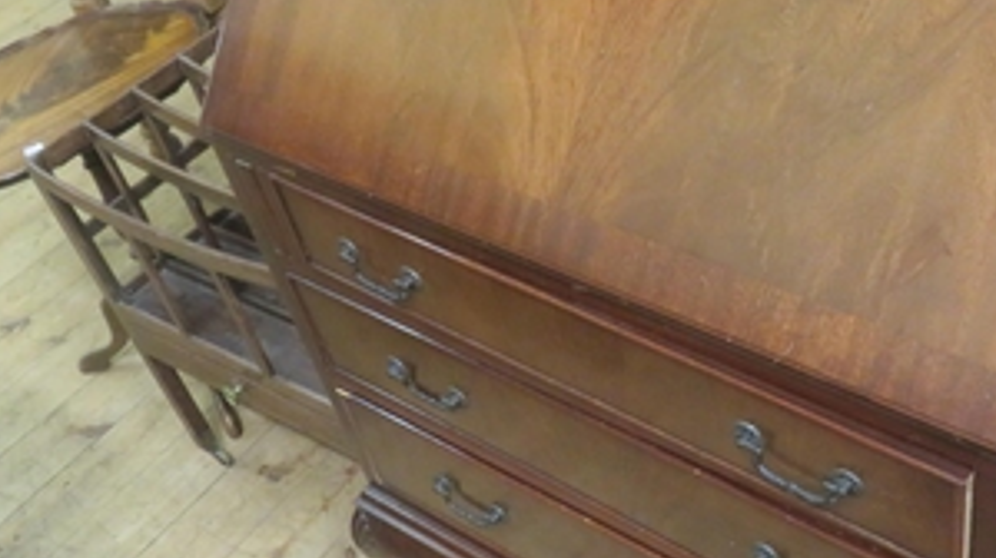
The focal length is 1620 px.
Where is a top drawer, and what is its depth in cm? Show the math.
Location: (652, 386)
Opposite edges: (287, 207), (964, 533)
Apparent span = √((964 − 287)² + (533 − 207)²) = 751 px
Physical span ≈ 55.4 cm
Depth = focal length × physical span / apparent span = 1620 × 55.4 / 751 = 119.5 cm
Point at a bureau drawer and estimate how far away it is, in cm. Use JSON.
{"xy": [688, 509], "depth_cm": 128.6}
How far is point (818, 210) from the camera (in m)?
1.058
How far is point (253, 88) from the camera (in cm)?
134.1
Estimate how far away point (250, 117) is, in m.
1.344
